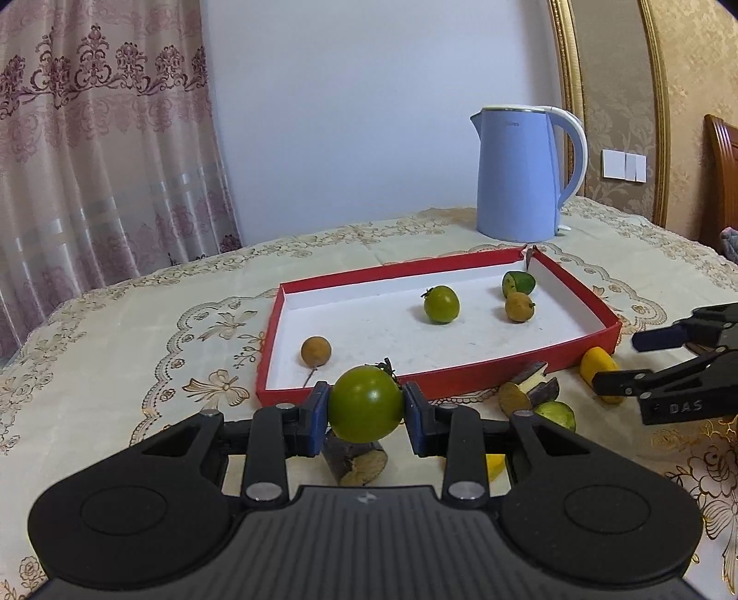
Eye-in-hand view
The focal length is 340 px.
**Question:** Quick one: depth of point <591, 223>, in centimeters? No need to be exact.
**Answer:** About 58 cm.

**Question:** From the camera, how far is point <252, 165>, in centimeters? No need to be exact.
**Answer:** Its depth is about 119 cm.

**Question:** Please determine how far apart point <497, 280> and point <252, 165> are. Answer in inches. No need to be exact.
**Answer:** 44 in

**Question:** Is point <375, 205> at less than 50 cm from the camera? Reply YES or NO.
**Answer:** NO

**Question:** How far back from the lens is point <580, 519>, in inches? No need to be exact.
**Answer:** Its depth is about 2 in.

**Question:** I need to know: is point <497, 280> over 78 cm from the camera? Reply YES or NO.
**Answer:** NO

